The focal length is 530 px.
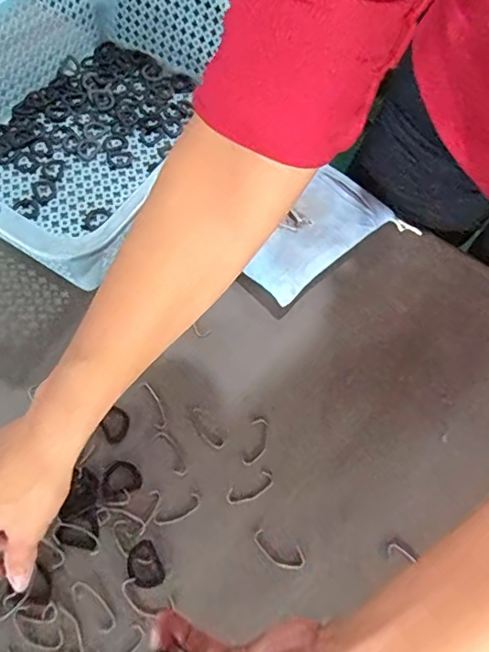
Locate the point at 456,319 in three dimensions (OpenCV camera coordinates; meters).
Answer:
(0.201, -0.011, 0.542)

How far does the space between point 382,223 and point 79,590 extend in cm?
41.4

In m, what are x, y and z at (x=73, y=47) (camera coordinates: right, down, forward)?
(-0.216, -0.354, 0.606)

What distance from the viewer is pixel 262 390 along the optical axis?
18.30 inches

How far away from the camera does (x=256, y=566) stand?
1.326 feet

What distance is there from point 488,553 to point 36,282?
0.394 m

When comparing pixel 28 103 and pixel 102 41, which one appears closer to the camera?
pixel 28 103

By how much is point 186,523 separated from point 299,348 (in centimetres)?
17.5

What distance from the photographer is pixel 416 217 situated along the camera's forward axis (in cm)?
60.4

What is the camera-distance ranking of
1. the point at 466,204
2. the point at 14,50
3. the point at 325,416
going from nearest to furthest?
1. the point at 325,416
2. the point at 14,50
3. the point at 466,204

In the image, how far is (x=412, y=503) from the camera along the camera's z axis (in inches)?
17.80

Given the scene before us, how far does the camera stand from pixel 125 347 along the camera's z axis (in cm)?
30.6

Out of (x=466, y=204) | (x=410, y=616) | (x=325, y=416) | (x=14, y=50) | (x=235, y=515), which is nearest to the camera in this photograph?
(x=410, y=616)

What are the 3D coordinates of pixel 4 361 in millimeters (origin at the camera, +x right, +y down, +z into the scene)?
(-209, 30, 445)

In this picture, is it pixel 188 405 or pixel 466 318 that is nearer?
pixel 188 405

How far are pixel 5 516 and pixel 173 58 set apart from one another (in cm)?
55.2

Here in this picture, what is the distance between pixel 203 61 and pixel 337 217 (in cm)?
27.6

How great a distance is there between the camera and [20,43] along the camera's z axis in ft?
1.750

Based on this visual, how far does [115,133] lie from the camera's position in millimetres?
576

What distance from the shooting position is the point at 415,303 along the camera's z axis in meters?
0.542

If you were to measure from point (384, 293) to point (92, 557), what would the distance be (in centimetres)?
34.7

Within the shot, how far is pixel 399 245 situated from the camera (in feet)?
1.830
